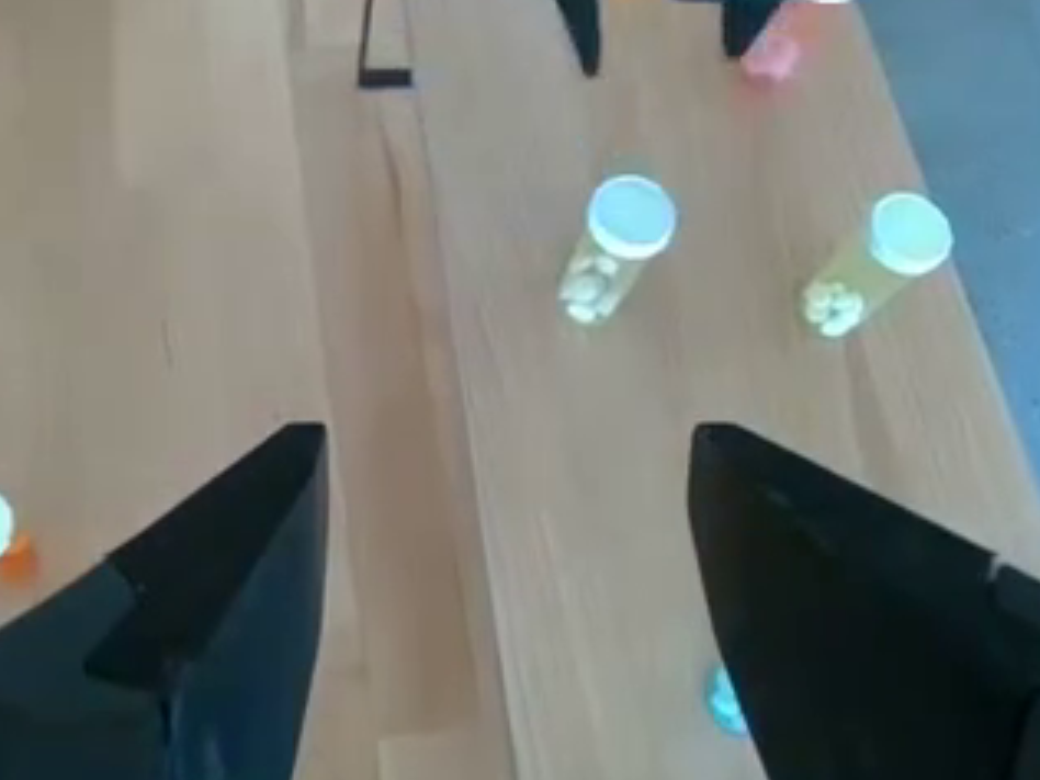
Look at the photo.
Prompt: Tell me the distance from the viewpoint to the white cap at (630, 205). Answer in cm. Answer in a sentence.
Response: Looking through the camera, the white cap at (630, 205) is about 33 centimetres away.

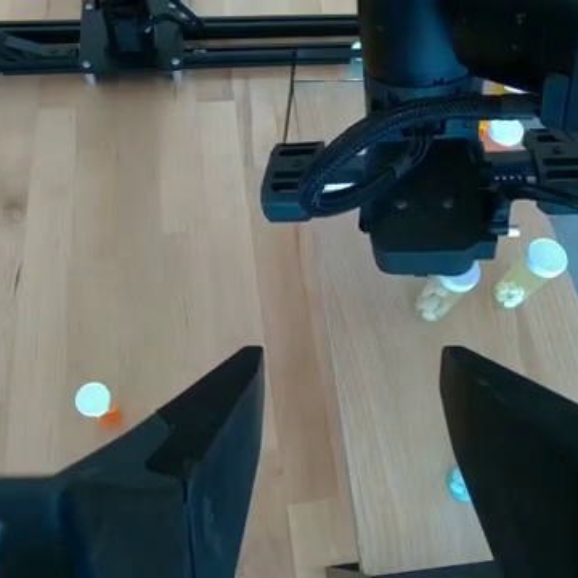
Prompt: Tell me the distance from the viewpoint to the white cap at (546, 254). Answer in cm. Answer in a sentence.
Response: Looking through the camera, the white cap at (546, 254) is about 34 centimetres away.

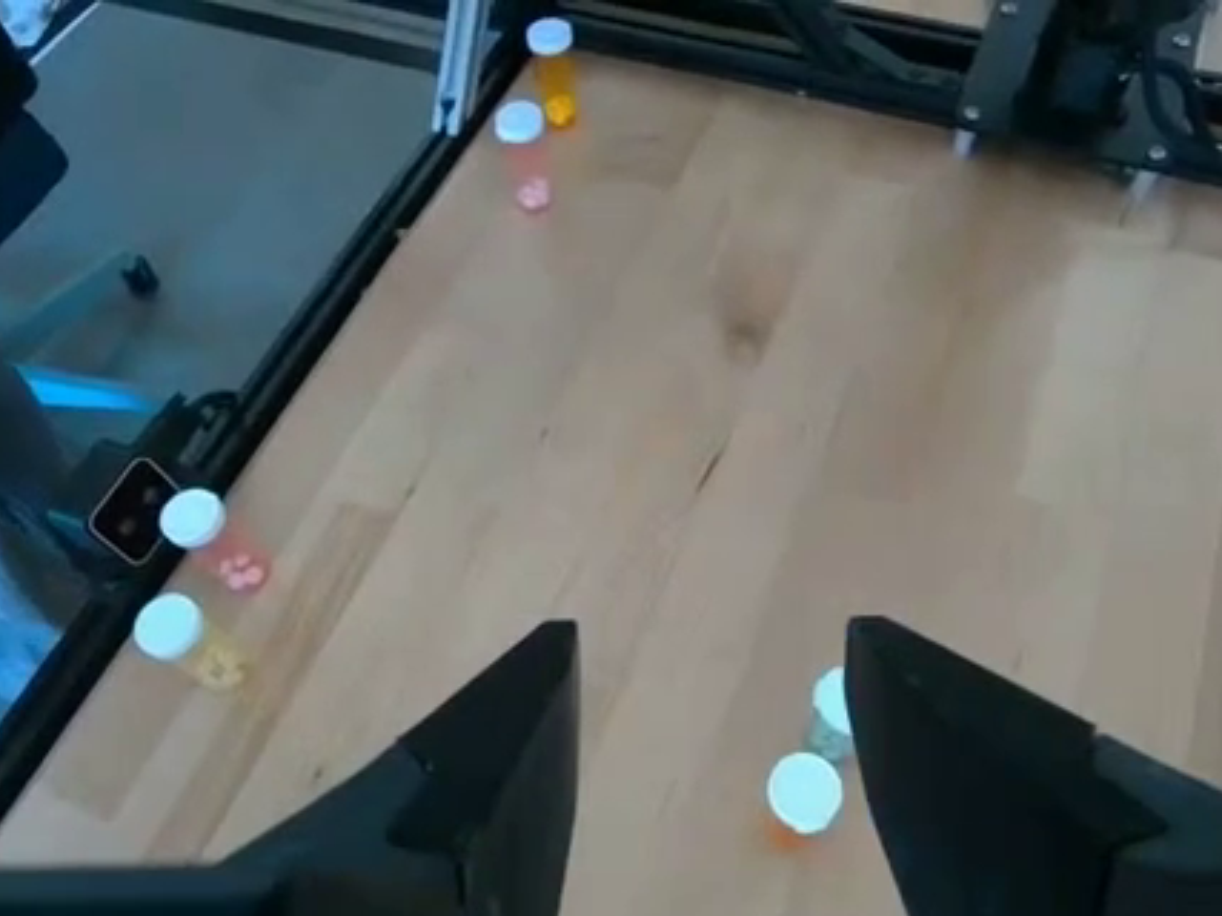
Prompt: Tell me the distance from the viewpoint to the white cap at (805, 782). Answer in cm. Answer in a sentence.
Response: Looking through the camera, the white cap at (805, 782) is about 33 centimetres away.

